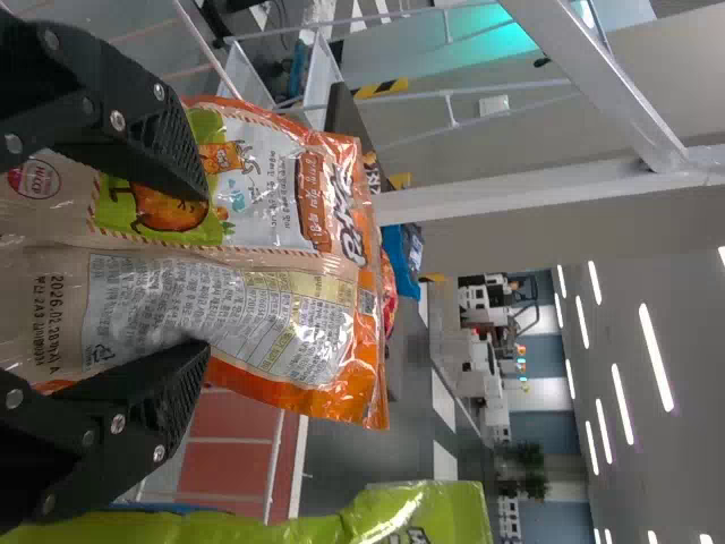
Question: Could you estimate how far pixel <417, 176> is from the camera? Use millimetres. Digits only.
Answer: 1802

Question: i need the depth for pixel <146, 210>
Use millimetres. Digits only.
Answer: 156

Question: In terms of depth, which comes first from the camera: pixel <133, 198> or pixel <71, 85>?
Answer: pixel <71, 85>

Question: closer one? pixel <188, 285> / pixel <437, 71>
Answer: pixel <188, 285>

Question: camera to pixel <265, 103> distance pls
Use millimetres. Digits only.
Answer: 2245

